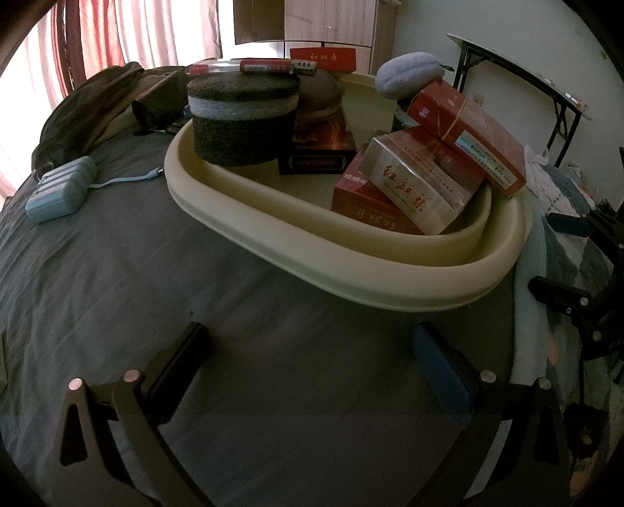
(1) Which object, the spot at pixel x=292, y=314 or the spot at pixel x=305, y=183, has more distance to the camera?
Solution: spot at pixel x=305, y=183
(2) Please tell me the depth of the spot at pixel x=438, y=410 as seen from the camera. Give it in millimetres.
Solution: 90
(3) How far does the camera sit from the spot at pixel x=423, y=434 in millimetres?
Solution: 83
